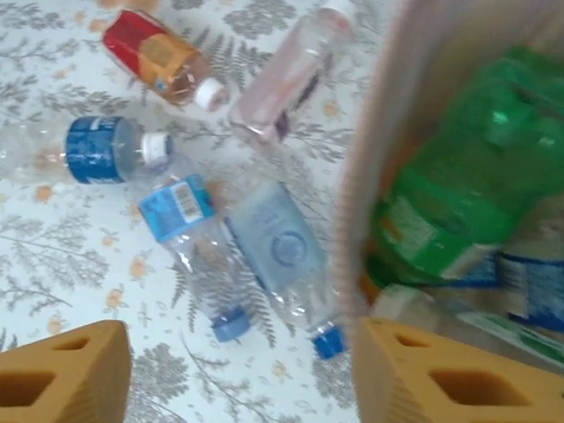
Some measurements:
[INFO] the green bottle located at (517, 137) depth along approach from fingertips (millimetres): 112
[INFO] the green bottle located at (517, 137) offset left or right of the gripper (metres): right by 0.116
